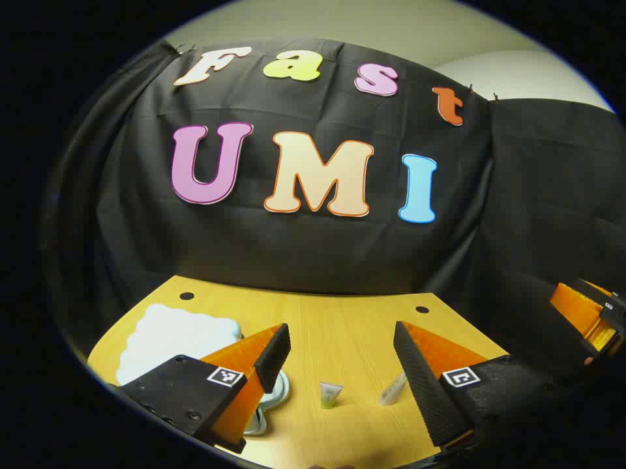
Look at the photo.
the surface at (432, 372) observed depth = 0.063 metres
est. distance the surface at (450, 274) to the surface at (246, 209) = 0.751 metres
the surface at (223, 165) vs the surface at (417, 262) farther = the surface at (417, 262)
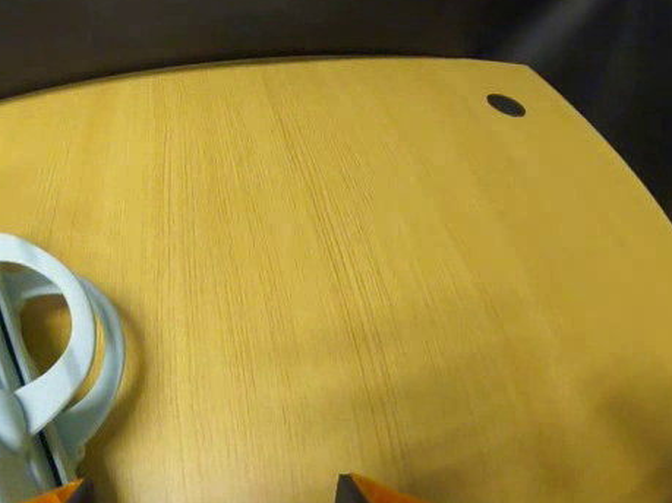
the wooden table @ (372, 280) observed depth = 0.334 metres
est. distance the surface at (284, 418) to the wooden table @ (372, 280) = 0.128 metres
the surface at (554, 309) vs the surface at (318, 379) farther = the surface at (554, 309)
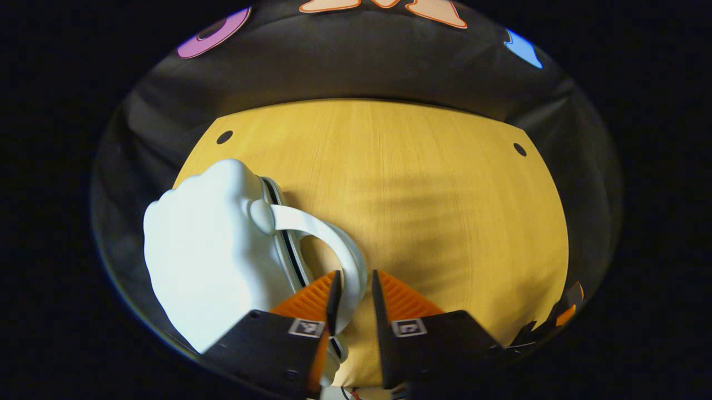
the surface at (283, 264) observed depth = 0.149 metres
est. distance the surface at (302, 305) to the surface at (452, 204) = 0.244 metres
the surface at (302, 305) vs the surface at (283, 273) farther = the surface at (283, 273)
